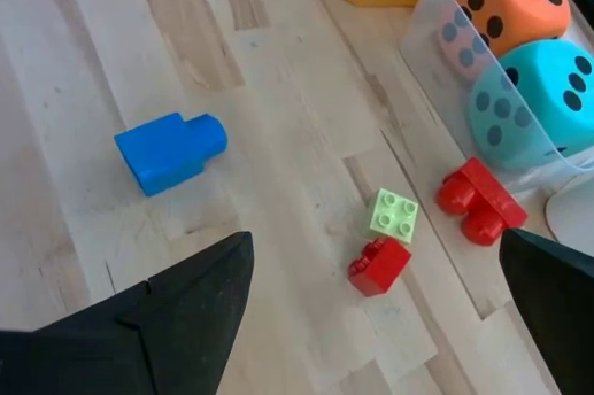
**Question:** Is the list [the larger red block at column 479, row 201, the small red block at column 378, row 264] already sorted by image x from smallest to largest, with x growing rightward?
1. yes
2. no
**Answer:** 2

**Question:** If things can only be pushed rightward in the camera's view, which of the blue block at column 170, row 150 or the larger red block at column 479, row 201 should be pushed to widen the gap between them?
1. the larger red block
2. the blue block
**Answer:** 1

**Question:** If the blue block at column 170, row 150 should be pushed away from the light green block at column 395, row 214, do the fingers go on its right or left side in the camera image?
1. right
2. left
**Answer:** 1

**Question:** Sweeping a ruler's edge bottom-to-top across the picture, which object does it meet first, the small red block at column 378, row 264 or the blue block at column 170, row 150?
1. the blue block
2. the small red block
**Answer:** 2

